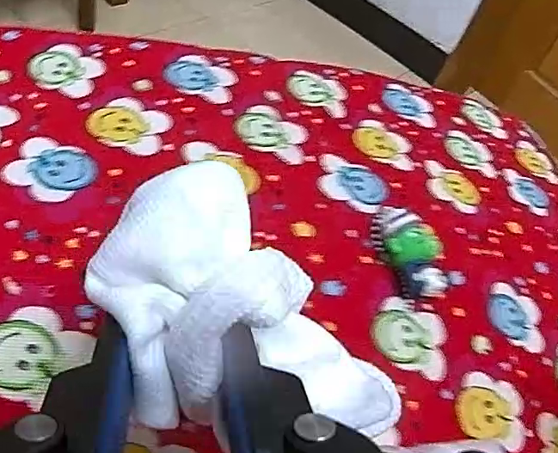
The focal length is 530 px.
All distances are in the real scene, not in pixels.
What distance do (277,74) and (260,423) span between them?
0.256m

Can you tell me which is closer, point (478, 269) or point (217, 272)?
point (217, 272)

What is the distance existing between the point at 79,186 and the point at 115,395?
0.450 ft

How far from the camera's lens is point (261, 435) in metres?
0.081

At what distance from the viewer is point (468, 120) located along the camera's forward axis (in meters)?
0.361

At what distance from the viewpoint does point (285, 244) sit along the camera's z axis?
223 mm

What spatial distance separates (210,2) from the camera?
155.2cm

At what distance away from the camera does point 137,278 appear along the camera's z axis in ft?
0.366

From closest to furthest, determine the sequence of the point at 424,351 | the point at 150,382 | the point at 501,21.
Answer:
the point at 150,382, the point at 424,351, the point at 501,21

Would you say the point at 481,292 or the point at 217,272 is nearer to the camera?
the point at 217,272

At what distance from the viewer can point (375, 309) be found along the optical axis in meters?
0.218

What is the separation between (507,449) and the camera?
193 mm

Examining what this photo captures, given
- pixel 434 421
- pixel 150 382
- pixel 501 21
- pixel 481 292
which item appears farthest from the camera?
pixel 501 21

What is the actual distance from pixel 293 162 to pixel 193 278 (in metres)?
0.157

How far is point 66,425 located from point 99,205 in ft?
0.456

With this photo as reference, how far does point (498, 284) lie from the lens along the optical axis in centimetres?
25.8

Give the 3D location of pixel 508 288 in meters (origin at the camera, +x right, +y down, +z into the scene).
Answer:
(0.122, 0.033, 0.259)

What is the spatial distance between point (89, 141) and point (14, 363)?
0.372 feet

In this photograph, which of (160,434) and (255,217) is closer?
(160,434)

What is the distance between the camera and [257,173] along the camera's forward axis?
0.247 m

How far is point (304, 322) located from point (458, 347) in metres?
0.121

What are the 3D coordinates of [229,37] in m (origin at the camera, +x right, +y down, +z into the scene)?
(-0.130, -0.541, 1.446)

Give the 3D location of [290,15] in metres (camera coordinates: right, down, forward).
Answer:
(0.054, -0.699, 1.668)
